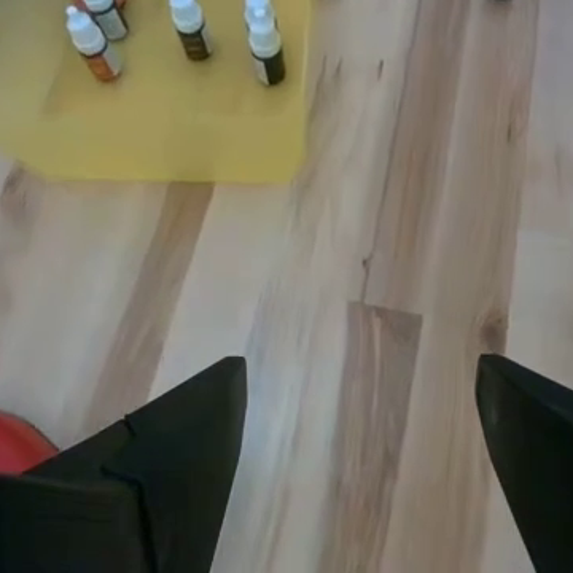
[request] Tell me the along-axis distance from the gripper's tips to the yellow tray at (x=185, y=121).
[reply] ~162mm
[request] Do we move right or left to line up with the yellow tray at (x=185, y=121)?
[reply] Left
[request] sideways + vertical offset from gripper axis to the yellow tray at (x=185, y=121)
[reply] Left by 74mm; up by 48mm
